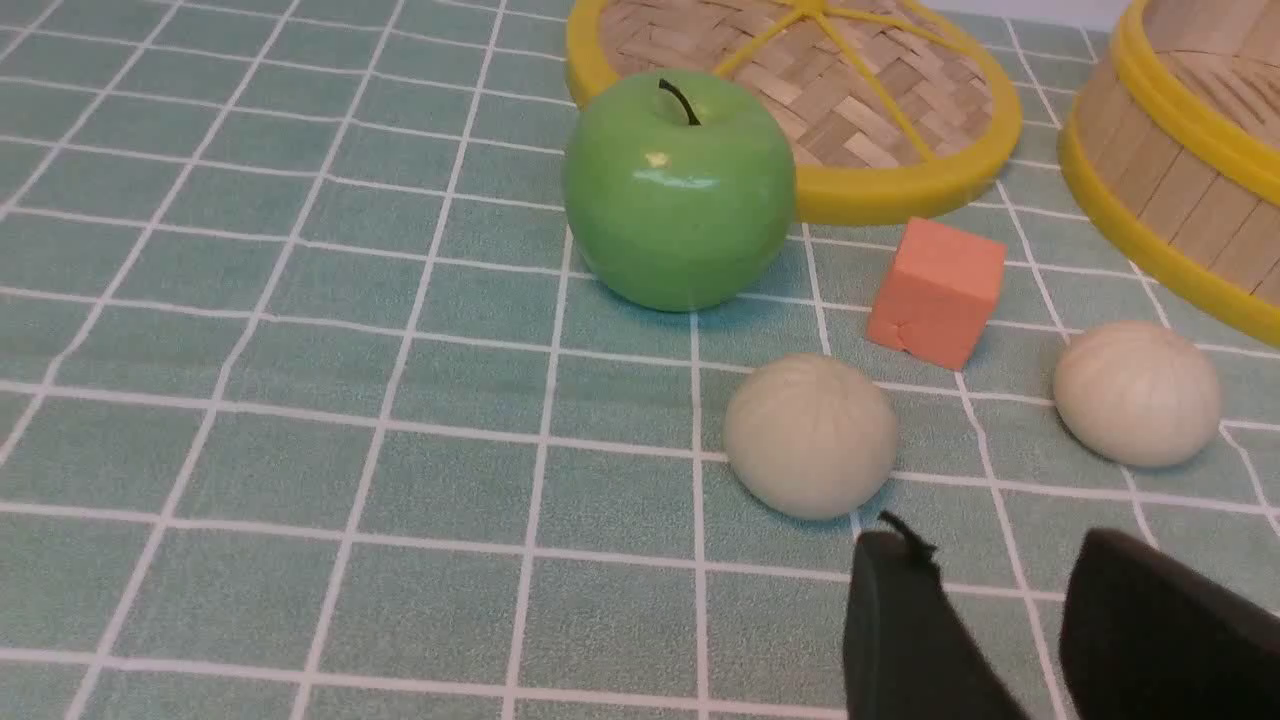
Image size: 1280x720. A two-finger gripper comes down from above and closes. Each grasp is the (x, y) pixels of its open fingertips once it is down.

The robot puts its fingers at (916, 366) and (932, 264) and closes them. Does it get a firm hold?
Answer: Yes

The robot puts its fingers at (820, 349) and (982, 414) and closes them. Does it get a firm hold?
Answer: No

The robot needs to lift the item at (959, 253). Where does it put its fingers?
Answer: [[848, 284], [1002, 340]]

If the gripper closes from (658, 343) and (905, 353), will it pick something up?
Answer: No

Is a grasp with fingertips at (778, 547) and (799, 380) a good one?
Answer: Yes

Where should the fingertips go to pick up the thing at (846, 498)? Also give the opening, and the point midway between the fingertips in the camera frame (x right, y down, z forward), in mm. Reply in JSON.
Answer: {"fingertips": [[690, 409], [913, 509]], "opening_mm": 73, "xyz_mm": [47, 26, 274]}

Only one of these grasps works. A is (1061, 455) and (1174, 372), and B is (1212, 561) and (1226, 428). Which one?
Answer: A

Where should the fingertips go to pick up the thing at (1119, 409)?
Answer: [[998, 367], [1245, 476]]

